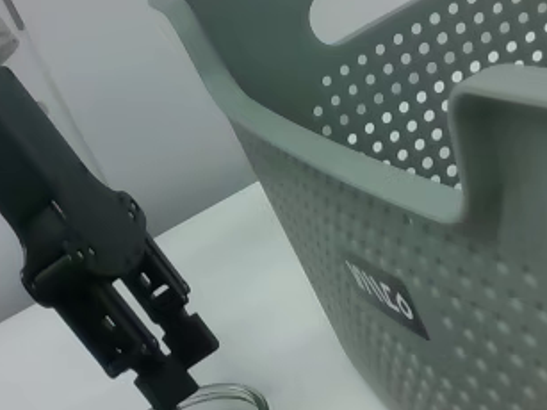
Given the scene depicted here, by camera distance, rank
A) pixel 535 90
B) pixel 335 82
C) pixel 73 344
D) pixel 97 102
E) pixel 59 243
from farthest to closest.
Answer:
pixel 97 102 > pixel 73 344 > pixel 335 82 > pixel 59 243 > pixel 535 90

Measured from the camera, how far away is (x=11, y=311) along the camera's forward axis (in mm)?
775

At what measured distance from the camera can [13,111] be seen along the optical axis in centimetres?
40.2

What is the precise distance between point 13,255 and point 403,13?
1.242 feet

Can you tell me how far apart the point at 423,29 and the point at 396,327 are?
20.2 cm

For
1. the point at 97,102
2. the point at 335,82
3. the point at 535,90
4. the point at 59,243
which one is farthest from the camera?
the point at 97,102

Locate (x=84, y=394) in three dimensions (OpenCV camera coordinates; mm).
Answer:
(-105, 105, 594)

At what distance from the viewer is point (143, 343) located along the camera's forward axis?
42.8cm

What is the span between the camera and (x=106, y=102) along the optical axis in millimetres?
750

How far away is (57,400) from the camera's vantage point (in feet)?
1.970

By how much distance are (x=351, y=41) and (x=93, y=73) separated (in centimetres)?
29.0

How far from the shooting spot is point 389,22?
503 mm

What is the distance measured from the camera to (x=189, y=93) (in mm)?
762

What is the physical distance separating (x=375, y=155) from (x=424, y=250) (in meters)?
0.233

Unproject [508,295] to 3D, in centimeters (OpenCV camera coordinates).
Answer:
(5.4, 2.1, 25.2)

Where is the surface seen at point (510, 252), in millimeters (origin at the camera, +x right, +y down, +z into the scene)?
(51, 10, 237)

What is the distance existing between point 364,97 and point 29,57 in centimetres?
30.7

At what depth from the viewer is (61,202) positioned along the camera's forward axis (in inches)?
15.92

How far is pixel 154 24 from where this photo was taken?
73.8cm

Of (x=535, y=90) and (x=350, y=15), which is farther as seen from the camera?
(x=350, y=15)

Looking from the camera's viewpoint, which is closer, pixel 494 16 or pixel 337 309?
pixel 337 309

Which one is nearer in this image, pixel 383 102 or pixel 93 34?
pixel 383 102

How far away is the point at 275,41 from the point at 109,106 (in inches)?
11.54
